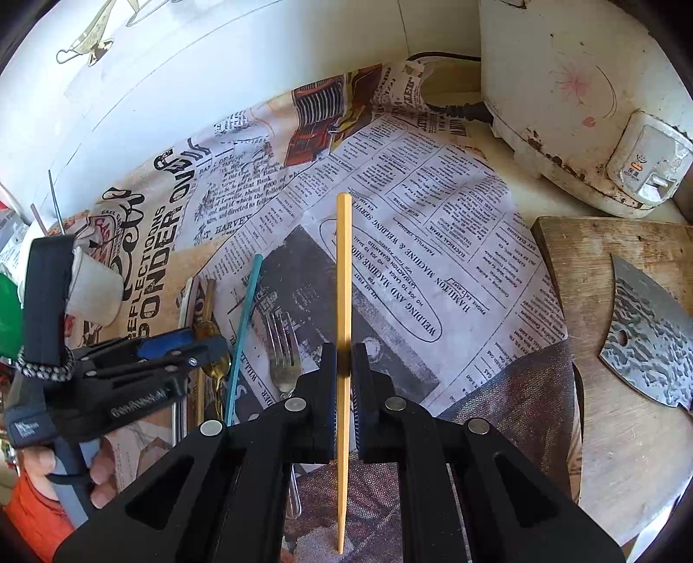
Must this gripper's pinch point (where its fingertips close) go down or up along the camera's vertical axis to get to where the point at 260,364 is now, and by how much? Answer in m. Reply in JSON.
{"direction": "down", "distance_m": 0.023}

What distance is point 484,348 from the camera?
0.153 meters

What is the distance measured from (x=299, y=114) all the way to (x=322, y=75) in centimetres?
6.1

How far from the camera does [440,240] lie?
0.190 m

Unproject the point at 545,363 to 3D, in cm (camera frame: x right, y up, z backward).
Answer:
(13.1, -4.9, -12.6)

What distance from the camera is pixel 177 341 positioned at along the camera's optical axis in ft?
0.636

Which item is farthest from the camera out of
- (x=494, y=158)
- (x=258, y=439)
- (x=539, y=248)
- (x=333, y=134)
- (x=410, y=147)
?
(x=333, y=134)

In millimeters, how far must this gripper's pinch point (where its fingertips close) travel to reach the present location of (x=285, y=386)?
74

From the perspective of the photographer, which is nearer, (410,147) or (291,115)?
(410,147)

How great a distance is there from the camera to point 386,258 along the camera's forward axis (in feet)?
0.637

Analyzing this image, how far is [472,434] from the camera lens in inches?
2.45

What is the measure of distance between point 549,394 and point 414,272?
12.9 cm

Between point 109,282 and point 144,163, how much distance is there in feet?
0.597

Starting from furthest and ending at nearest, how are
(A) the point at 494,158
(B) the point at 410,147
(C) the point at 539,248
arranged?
(B) the point at 410,147, (A) the point at 494,158, (C) the point at 539,248

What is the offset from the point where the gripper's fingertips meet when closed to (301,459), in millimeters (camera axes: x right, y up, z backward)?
(-12, -15, 63)

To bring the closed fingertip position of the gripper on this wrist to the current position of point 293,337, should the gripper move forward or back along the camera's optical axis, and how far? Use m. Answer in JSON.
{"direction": "forward", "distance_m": 0.062}

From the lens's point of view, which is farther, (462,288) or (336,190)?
(336,190)

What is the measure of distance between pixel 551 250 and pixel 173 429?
344mm

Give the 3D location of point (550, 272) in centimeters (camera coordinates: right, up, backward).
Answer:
(14.8, 0.9, -14.4)

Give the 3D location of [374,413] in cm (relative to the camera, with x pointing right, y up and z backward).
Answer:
(1.1, -3.9, -7.6)

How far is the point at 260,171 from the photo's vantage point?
281 millimetres

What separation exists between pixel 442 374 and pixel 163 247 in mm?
335

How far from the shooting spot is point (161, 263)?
0.902 feet

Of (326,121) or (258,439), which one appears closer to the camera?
(258,439)

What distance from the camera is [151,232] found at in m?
0.311

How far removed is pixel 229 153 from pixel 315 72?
0.162m

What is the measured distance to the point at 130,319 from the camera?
260mm
